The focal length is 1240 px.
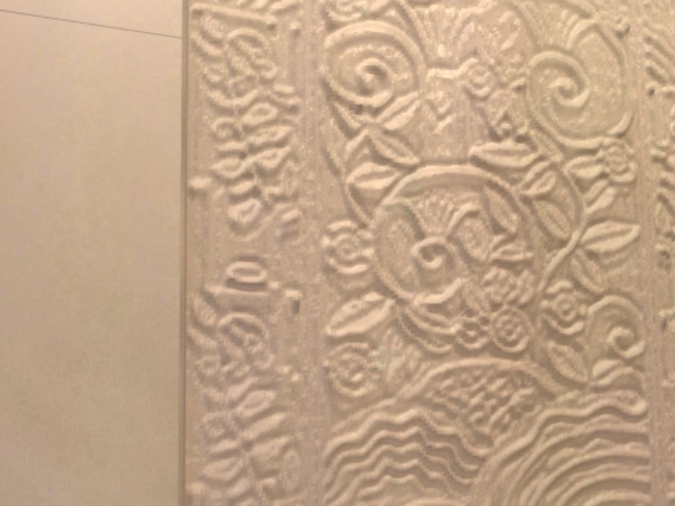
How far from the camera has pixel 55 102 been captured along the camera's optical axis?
161cm

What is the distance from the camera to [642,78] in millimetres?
2153

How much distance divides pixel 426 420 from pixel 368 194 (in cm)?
35

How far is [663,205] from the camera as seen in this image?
2136 mm

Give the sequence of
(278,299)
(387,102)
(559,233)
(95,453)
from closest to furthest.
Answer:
(95,453)
(278,299)
(387,102)
(559,233)

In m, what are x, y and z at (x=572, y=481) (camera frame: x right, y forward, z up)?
(0.37, 1.96, -0.36)

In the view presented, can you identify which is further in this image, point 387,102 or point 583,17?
point 583,17

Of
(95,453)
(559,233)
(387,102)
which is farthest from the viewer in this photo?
(559,233)

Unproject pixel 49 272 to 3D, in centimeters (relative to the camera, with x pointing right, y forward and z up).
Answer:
(-37, 157, -2)

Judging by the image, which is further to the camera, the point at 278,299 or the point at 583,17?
the point at 583,17

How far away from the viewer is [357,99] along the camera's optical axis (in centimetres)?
187

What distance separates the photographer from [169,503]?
161 centimetres

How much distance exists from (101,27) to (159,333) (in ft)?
1.37

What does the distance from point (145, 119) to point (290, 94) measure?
24cm

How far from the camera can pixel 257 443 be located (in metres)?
1.71

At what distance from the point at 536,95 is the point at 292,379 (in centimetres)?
65

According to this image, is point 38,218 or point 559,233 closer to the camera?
point 38,218

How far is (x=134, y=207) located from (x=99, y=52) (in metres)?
0.21

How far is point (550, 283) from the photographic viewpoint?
2.00m

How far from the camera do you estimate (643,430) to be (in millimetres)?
2045

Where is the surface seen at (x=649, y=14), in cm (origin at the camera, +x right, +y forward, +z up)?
(55, 218, 42)

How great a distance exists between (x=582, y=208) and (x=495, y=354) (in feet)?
1.00

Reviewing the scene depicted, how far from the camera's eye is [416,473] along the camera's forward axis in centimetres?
183
